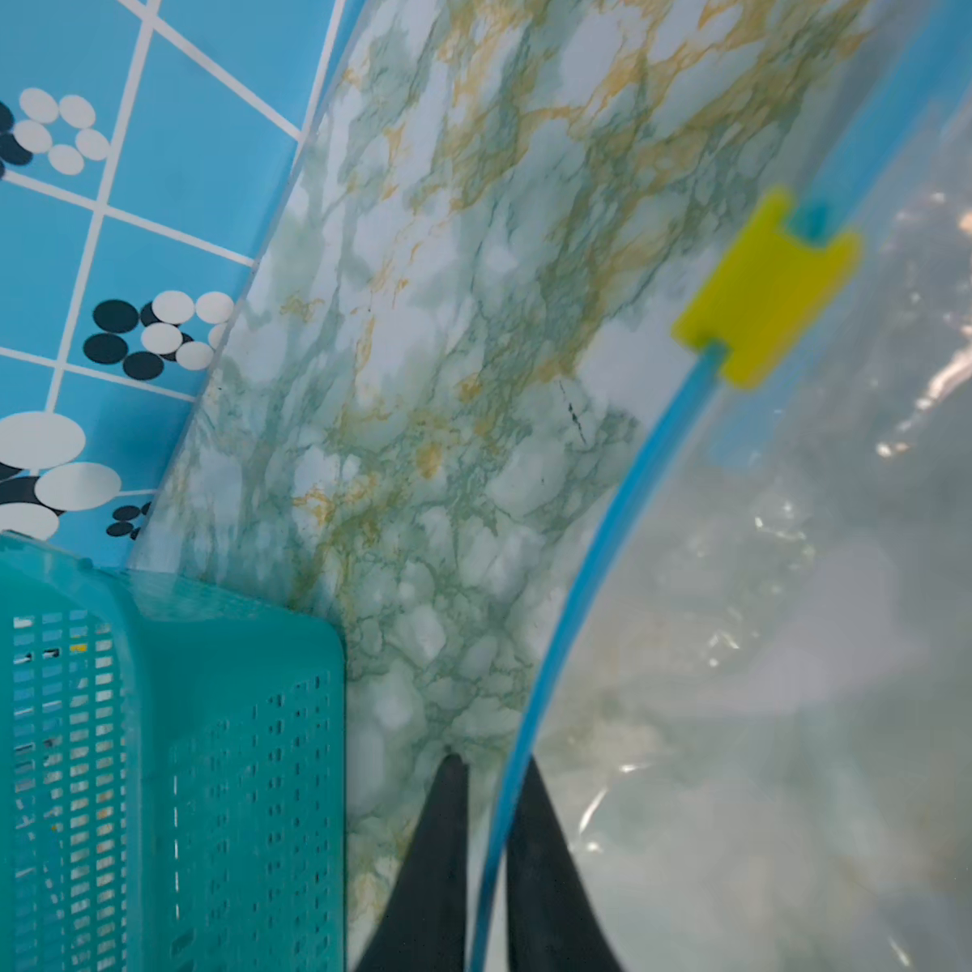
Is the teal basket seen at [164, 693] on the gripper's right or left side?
left
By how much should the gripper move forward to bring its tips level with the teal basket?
0.064 meters
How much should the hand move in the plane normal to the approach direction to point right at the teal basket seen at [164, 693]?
left: 0.099 meters, then down: 0.049 meters
